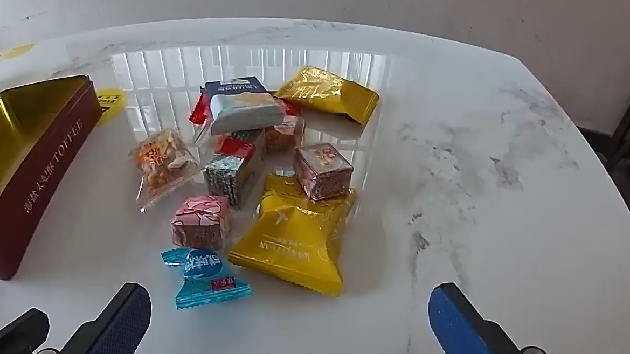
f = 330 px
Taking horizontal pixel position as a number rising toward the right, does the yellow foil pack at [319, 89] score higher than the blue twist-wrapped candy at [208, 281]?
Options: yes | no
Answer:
yes
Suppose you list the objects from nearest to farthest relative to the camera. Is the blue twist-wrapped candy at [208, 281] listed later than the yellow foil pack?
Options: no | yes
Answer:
no
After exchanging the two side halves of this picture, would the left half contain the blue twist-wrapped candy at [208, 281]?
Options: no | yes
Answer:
no
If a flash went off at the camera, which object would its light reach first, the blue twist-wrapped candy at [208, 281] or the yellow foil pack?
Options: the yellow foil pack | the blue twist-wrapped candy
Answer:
the blue twist-wrapped candy
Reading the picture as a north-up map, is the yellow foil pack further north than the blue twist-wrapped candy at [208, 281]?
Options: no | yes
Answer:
yes
